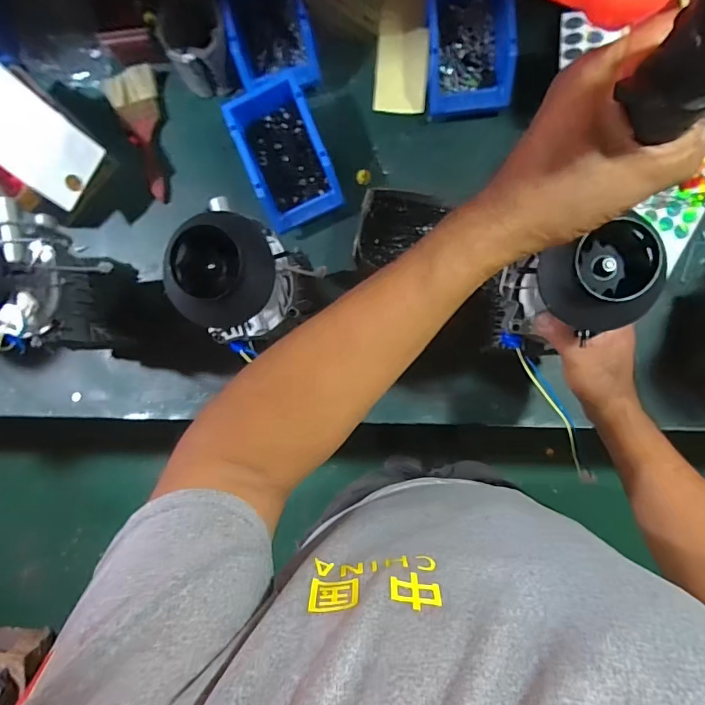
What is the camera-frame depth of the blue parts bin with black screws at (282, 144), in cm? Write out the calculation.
Edges: (254, 88), (311, 222)
True span across the line of sight ≈ 22.1 cm
Span in pixels = √((311 - 254)² + (222 - 88)²) = 146 px
Focal length ≈ 440 px
Distance = focal length · true span / span in pixels = 440 · 22.1 / 146 = 66.6 cm
